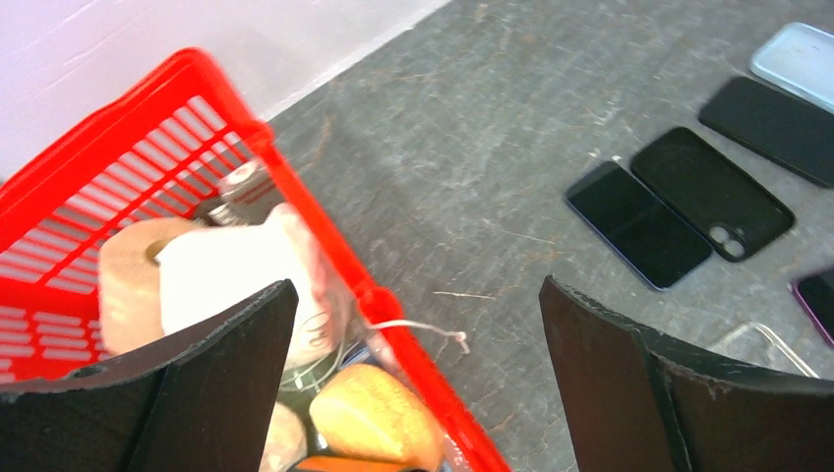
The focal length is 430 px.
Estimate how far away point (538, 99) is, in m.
0.53
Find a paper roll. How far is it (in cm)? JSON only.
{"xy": [129, 269], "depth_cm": 38.2}
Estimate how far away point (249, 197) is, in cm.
45.0
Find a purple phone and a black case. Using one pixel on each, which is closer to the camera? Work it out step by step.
Purple phone: pixel (811, 287), depth ~ 38.5 cm
Black case: pixel (716, 197), depth ~ 43.3 cm
Depths: 38.5 < 43.3
Closer: purple phone
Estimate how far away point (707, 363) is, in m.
0.08
